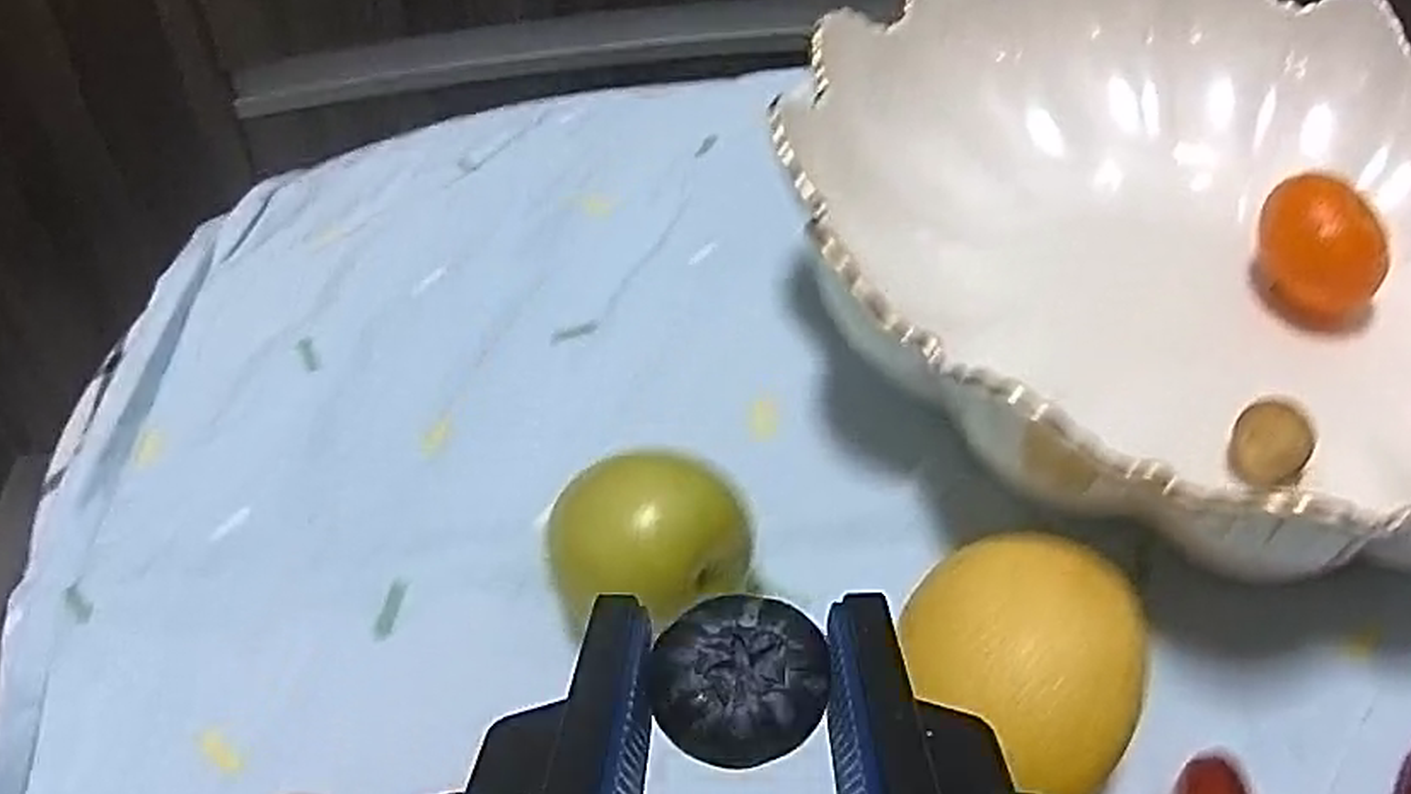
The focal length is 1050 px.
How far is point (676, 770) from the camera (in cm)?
22.2
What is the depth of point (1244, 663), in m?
0.229
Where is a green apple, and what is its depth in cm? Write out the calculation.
Position in the image: (650, 528)
Edges: (544, 550), (752, 523)
Apparent span = √((752 - 544)² + (550 - 523)²) = 210 px
Actual span ≈ 4.7 cm
Depth = focal length × actual span / apparent span = 1050 × 4.7 / 210 = 23.5 cm
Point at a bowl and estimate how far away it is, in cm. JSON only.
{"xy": [1089, 156], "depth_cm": 37.5}
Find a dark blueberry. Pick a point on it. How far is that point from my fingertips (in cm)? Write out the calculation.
Where the fingertips would meet: at (733, 637), depth ≈ 13.1 cm
Dark blueberry: at (741, 678), depth ≈ 10.7 cm
Forward = object depth - fingertip depth = 10.7 - 13.1 = -2.4 cm
Right of the fingertips ≈ 0.1 cm
Down from the fingertips ≈ -0.2 cm
Straight-line distance = √(forward² + right² + down²) = √((-2.4)² + 0.1² + (-0.2)²) = 2.4 cm
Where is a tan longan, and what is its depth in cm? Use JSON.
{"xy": [1271, 441], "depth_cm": 25.1}
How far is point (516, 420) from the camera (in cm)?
30.5
